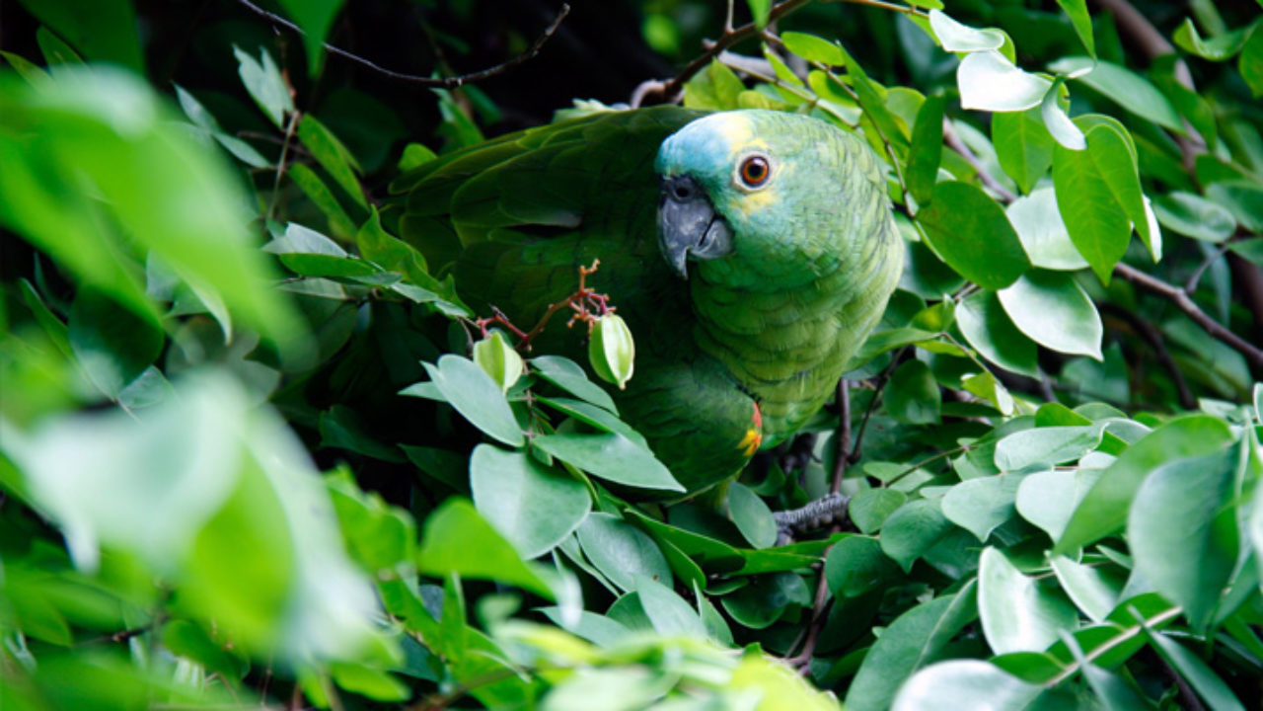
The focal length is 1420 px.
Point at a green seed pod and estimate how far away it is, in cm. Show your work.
Location: (612, 350)
Endpoints: (607, 314), (619, 388)
Size in pixels = √((619 − 607)² + (388 − 314)²) = 75 px
Real size ≈ 2.3 cm
Distance from the camera = focal length × real size ÷ size in pixels = 1420 × 2.3 ÷ 75 = 43.5 cm
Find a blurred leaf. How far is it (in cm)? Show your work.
Location: (1192, 534)
Endpoints: (1191, 458), (1194, 628)
Size in pixels = √((1194 − 1191)² + (628 − 458)²) = 170 px
Real size ≈ 4.0 cm
Distance from the camera = focal length × real size ÷ size in pixels = 1420 × 4.0 ÷ 170 = 33.4 cm
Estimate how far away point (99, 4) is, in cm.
28.5
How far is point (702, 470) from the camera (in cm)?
55.5
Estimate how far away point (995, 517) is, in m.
0.420
